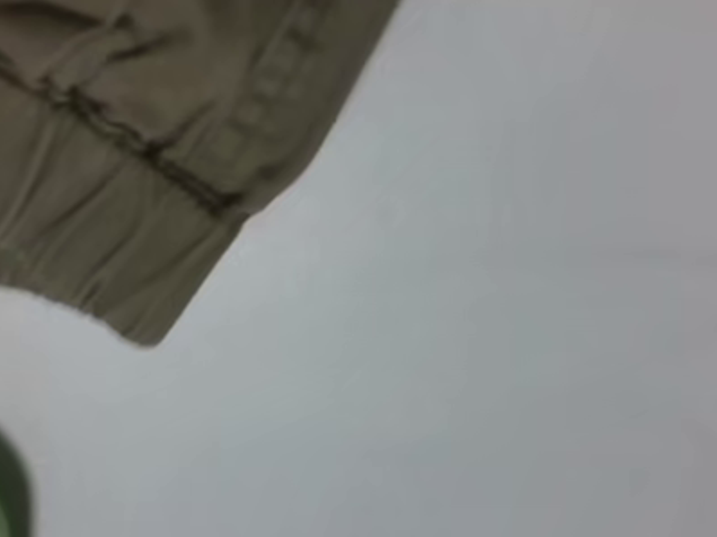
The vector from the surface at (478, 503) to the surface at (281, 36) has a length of 135 millimetres.
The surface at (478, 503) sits 293 millimetres from the camera.
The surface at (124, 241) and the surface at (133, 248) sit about 3 millimetres from each other.
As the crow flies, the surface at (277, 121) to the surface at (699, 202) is 99 millimetres.
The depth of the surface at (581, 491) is 290 millimetres.
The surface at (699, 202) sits 257 millimetres from the camera.
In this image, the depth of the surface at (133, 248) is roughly 259 millimetres.
